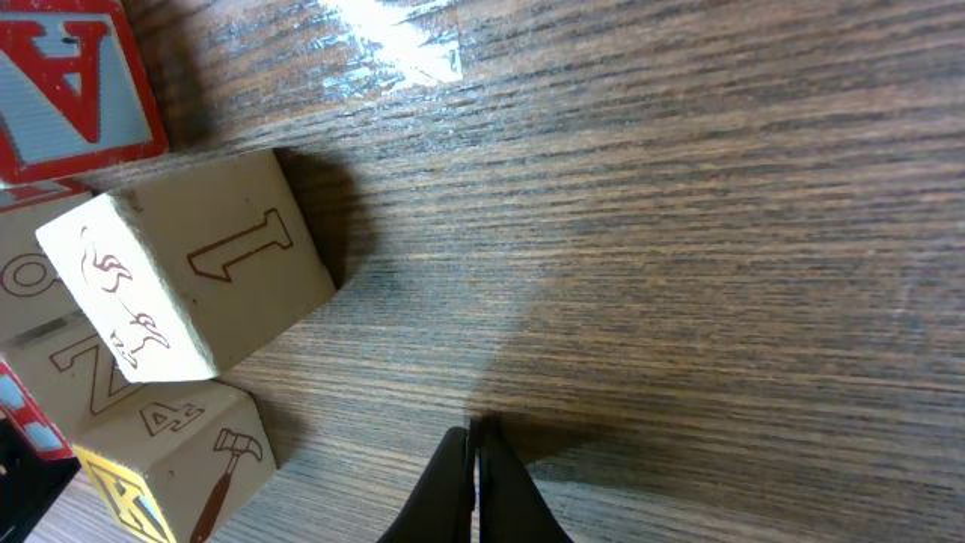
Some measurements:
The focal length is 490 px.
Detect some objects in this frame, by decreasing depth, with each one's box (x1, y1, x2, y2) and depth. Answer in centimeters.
- wooden alphabet block: [74, 382, 276, 543]; 11.0 cm
- wooden alphabet block: [0, 0, 167, 184]; 8.4 cm
- wooden alphabet block: [38, 151, 335, 382]; 7.1 cm

